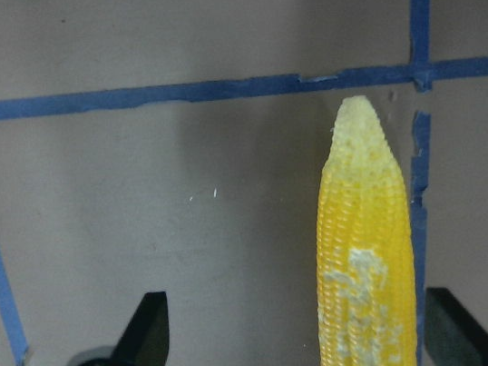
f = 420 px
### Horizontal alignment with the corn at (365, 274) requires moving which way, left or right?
right

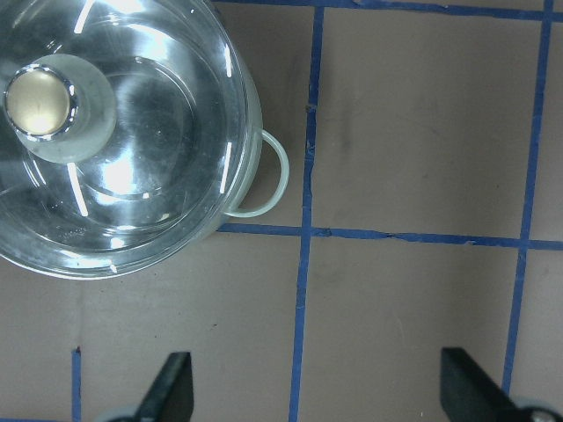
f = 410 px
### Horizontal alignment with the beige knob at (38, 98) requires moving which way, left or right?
left

